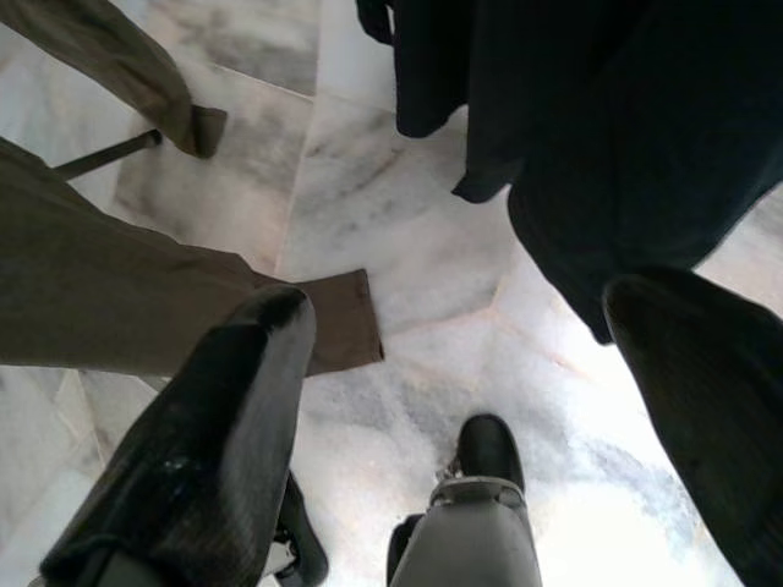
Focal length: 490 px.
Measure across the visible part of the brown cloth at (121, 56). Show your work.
Physical size ≈ 6.9 cm
Edge pixels: (102, 84), (140, 30)
Size in the image = sqrt((140 - 102)^2 + (84 - 30)^2) = 66 px
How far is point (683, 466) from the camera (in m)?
0.08
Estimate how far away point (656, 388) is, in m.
0.09
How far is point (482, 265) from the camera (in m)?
0.62
